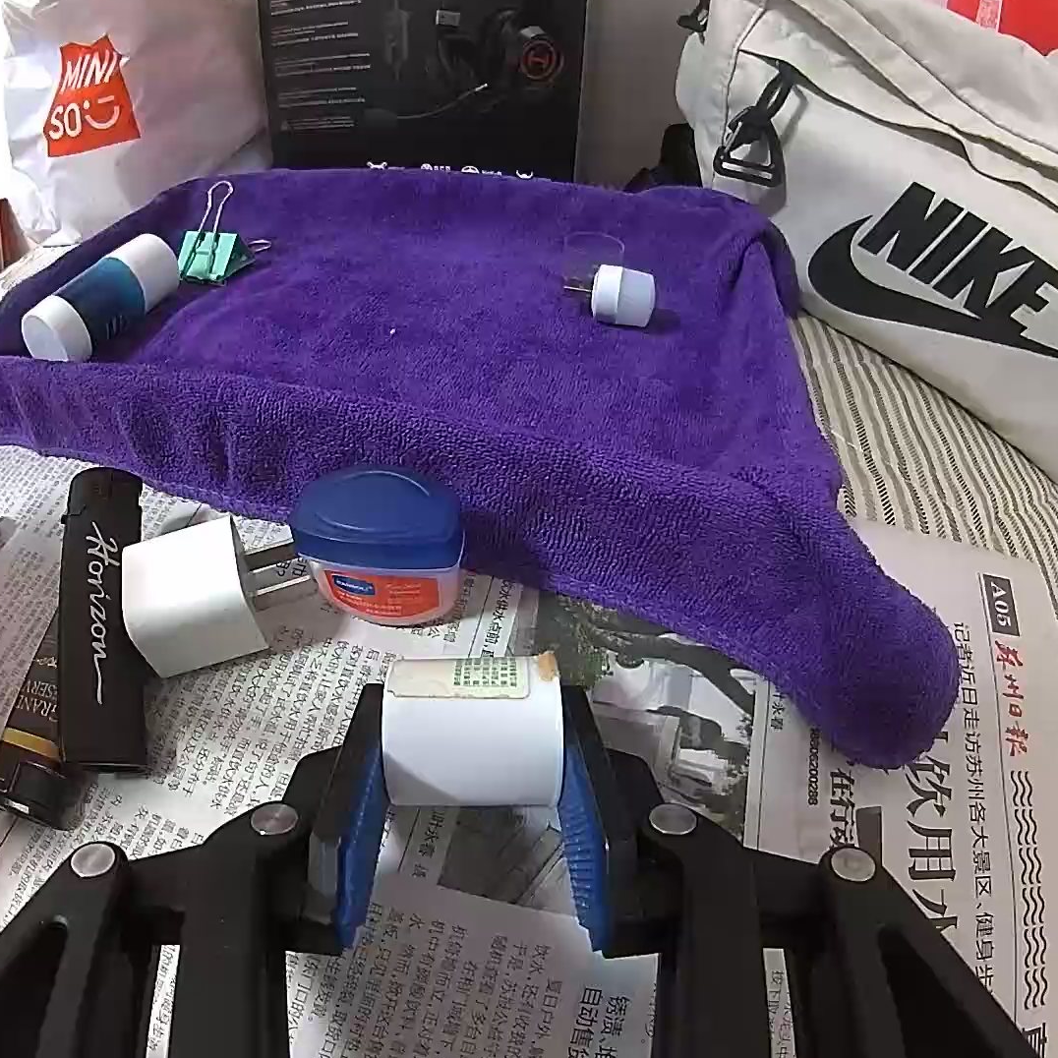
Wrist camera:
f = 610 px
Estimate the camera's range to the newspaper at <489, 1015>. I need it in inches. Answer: Roughly 3.4 in from the viewpoint.
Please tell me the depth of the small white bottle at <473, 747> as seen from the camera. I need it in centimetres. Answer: 9.9 cm, roughly.
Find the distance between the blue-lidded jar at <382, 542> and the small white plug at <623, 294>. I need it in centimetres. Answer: They're about 15.1 cm apart.
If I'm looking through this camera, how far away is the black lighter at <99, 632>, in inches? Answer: The black lighter at <99, 632> sits about 4.6 in away.
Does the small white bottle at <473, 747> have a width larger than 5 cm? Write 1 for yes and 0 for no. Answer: 0
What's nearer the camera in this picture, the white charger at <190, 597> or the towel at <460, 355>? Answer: Should be the white charger.
